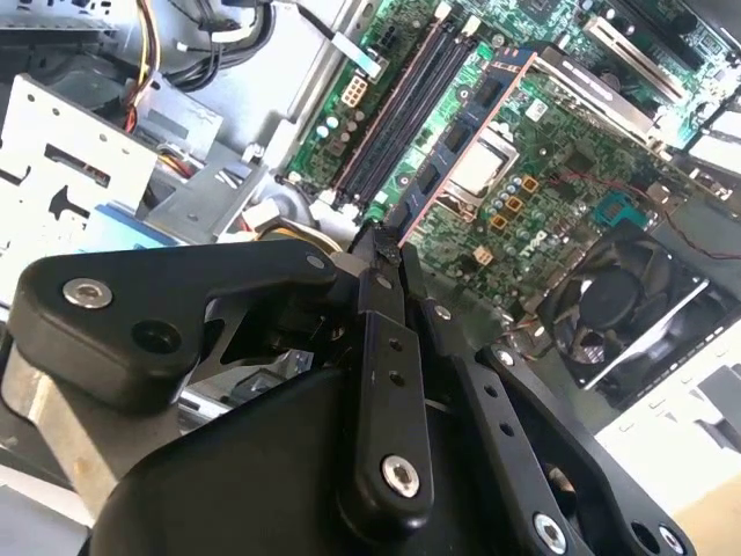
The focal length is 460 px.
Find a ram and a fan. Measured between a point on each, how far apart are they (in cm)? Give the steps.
Ram: at (463, 132), depth ≈ 16.0 cm
Fan: at (614, 306), depth ≈ 28.9 cm
Gap across the image ≈ 14.1 cm
Depth gap = 28.9 - 16.0 = 12.9 cm
Straight-line distance = √(gap across the image² + depth gap²) = √(14.1² + 12.9²) = 19.1 cm
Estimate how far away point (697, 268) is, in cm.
26.3
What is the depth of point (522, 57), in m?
0.151
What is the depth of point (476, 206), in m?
0.362
